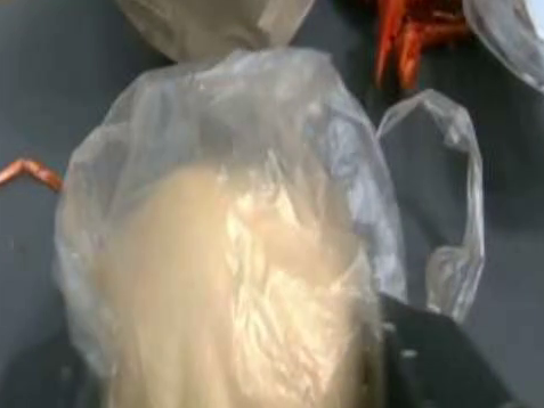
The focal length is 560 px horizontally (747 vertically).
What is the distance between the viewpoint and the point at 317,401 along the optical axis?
9.4cm

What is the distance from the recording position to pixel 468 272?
0.180 m

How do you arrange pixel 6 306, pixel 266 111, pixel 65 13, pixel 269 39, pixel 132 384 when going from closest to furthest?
pixel 132 384, pixel 266 111, pixel 6 306, pixel 269 39, pixel 65 13

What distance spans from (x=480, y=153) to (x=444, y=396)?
0.142m

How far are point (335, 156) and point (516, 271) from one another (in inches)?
3.67

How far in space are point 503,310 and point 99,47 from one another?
20.4 cm

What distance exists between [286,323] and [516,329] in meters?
0.096

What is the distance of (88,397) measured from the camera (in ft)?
0.298

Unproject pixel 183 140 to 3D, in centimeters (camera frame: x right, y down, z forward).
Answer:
(-1.8, -0.9, 11.2)

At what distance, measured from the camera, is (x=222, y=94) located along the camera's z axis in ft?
0.374

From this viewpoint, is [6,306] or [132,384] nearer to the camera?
[132,384]

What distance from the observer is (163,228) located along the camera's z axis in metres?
0.100

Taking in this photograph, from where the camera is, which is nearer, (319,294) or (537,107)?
(319,294)

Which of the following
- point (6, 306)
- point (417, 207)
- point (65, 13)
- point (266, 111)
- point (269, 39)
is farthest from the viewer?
point (65, 13)

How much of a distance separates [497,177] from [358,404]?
0.134 meters

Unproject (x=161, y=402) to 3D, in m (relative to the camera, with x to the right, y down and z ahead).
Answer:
(-0.019, 0.025, 0.090)

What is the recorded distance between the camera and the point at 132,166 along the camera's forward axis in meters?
0.113

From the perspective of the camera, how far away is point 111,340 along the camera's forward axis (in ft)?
0.314

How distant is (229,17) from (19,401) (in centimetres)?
16.0

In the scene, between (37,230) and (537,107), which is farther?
(537,107)

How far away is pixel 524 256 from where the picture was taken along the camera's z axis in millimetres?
187

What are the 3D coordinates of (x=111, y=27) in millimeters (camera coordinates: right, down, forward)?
(-86, -70, 293)

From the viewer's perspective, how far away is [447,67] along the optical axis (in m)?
0.263
